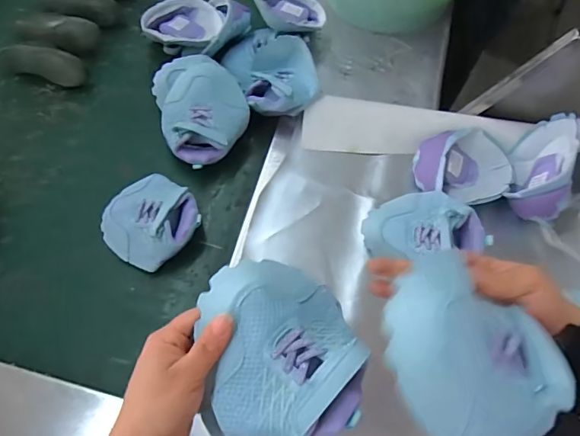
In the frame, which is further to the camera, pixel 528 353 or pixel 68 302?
pixel 68 302

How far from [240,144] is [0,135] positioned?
1.219 feet

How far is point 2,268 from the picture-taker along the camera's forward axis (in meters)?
0.61

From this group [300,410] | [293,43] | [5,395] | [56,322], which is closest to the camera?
[300,410]

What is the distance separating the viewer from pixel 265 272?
36.1 centimetres

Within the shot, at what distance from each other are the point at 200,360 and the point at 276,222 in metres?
0.34

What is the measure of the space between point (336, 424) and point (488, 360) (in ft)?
0.38

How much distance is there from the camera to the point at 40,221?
0.64 m

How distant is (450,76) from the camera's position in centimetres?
127.0

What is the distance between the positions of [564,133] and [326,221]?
0.35m

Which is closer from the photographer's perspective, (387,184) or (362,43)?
(387,184)

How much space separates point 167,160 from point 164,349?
428mm

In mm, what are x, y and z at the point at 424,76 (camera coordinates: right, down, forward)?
(234, -246, 782)

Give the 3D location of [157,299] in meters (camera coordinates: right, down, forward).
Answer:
(-0.181, 0.111, 0.614)

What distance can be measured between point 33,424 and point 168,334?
299 millimetres

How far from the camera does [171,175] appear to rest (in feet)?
2.27

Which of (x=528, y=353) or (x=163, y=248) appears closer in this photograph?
(x=528, y=353)

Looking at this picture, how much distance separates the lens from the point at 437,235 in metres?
0.57

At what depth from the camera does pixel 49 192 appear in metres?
0.66

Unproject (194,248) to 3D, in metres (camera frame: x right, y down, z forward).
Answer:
(-0.137, 0.044, 0.642)

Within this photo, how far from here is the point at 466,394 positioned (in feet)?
0.90

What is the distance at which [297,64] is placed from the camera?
694 mm

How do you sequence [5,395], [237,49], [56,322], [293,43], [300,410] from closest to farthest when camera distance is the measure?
[300,410], [5,395], [56,322], [293,43], [237,49]
